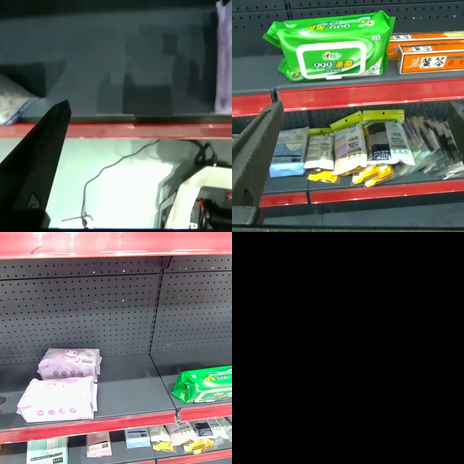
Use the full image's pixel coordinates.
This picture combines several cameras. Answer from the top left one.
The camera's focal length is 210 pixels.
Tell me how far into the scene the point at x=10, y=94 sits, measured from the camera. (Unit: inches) I'd estimate 9.9 in.
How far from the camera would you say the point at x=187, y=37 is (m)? About 0.252 m from the camera.
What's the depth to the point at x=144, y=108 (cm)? I'd say 26.0 cm.
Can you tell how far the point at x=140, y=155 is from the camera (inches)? Roughly 41.3 in from the viewpoint.
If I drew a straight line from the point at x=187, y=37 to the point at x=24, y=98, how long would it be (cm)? Close to 21.3 cm.
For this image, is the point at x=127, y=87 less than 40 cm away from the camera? Yes.
